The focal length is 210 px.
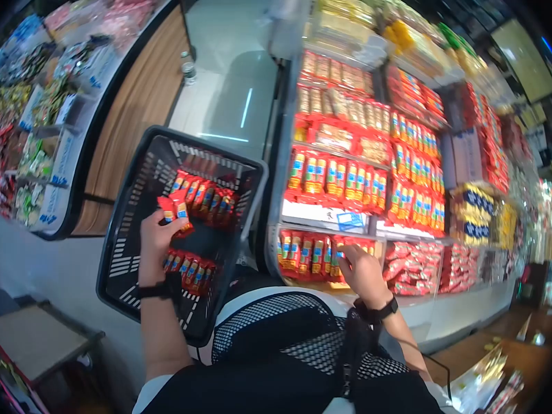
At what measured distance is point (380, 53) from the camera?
20.42 inches

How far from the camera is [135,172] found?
1.416 feet

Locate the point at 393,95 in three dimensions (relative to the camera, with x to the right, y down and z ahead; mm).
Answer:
(383, -357, 541)

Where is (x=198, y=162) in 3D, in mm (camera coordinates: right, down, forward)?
(-262, -151, 677)

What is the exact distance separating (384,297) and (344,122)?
43.0 centimetres

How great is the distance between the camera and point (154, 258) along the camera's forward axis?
341 millimetres

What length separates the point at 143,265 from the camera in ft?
1.101

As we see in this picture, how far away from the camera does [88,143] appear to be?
52.6cm

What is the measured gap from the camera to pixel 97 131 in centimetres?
55.7

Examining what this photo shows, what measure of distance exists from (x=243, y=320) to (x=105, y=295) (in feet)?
1.224

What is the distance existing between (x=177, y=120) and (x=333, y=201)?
1253 millimetres

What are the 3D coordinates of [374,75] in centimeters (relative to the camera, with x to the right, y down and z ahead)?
(35.7, -47.1, 59.6)

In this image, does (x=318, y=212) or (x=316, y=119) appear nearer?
(x=316, y=119)

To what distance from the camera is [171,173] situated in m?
0.606

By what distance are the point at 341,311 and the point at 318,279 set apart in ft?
0.570

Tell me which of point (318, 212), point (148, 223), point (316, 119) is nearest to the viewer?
point (148, 223)

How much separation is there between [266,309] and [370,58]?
0.796 m

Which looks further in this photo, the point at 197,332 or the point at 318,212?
the point at 318,212

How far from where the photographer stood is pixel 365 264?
0.372 m

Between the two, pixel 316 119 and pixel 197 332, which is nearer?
pixel 197 332

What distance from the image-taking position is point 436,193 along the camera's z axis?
56.0cm

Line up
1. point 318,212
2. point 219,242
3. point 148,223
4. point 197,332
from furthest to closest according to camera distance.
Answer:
point 219,242
point 318,212
point 197,332
point 148,223

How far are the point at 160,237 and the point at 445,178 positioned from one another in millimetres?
882
